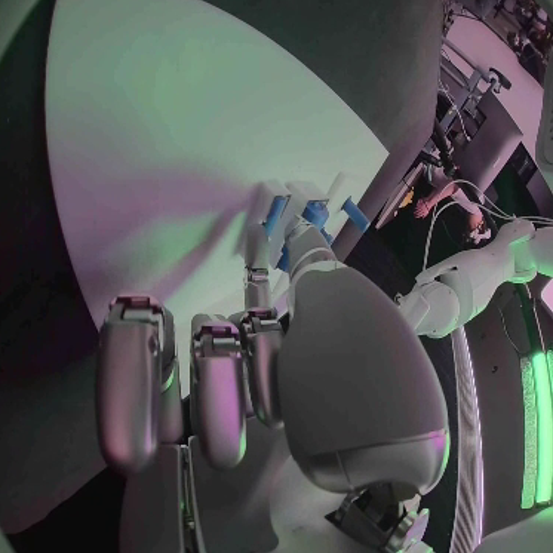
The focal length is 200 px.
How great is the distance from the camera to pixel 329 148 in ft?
0.520

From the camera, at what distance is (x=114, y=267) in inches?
3.19

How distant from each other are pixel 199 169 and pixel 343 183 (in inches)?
6.88

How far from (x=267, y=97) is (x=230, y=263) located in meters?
0.106

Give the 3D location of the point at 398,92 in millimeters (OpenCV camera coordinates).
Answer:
(140, -180, 174)

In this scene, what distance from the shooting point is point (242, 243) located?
160mm

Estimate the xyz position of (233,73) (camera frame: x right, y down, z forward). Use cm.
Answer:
(-1.9, -6.9, 6.8)

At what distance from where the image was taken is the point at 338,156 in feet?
0.582

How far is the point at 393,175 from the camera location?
0.438m

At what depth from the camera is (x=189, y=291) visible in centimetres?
14.3

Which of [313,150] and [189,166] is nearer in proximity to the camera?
[189,166]

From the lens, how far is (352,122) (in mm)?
153

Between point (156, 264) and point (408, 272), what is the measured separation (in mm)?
2956

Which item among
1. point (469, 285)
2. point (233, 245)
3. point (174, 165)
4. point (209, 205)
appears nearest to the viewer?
point (174, 165)

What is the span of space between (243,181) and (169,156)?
0.166 ft

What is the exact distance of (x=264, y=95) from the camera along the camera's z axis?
0.280 feet

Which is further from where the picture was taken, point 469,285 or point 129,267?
point 469,285

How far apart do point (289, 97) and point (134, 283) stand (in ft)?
0.393

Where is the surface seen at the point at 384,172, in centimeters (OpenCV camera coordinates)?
(22.1, -17.7, 35.8)

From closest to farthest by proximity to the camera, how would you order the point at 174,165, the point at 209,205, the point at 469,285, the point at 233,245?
1. the point at 174,165
2. the point at 209,205
3. the point at 233,245
4. the point at 469,285

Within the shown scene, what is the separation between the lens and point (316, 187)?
6.93 inches

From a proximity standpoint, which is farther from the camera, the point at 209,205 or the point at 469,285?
the point at 469,285

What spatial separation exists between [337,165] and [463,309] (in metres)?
0.319
